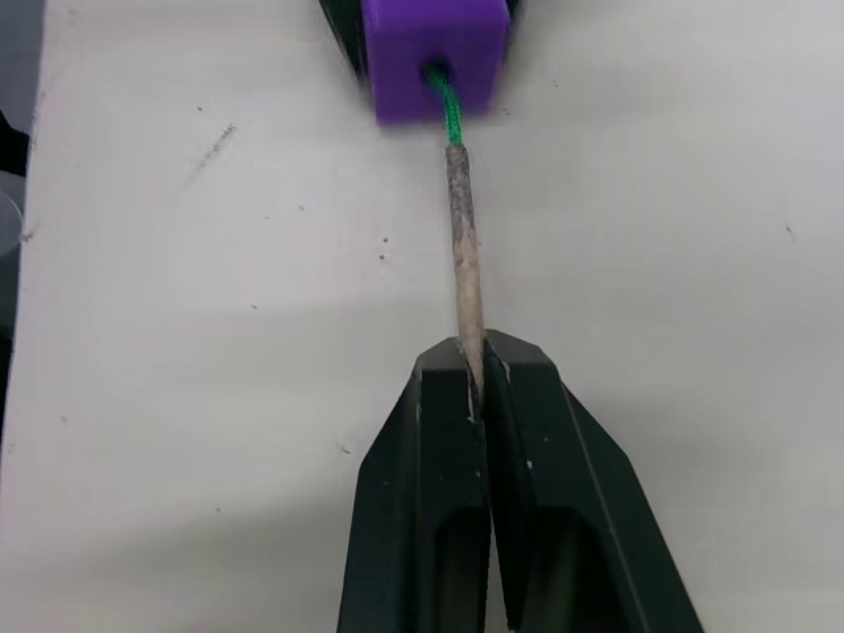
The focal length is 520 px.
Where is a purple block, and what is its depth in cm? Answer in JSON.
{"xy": [412, 33], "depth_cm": 9.9}
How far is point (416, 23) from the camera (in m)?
0.10
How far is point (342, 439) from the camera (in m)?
0.10
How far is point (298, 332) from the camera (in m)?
0.10
